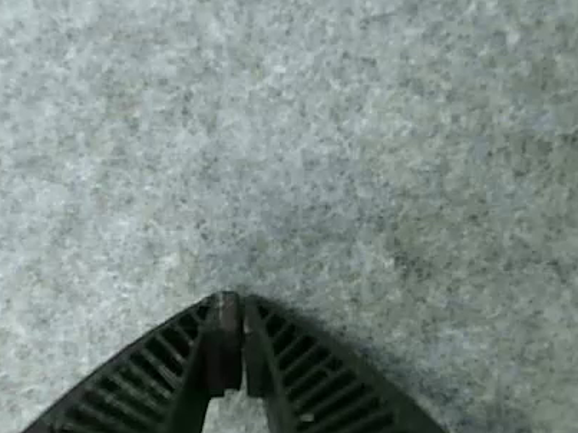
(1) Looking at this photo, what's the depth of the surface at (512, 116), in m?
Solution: 0.130 meters
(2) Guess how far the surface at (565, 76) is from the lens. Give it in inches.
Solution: 5.0 inches
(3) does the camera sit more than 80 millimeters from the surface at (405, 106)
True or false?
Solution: true
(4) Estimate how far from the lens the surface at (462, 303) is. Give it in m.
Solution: 0.134 meters
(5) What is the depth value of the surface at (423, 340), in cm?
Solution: 13.6 centimeters
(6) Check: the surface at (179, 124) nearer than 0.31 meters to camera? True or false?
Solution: true
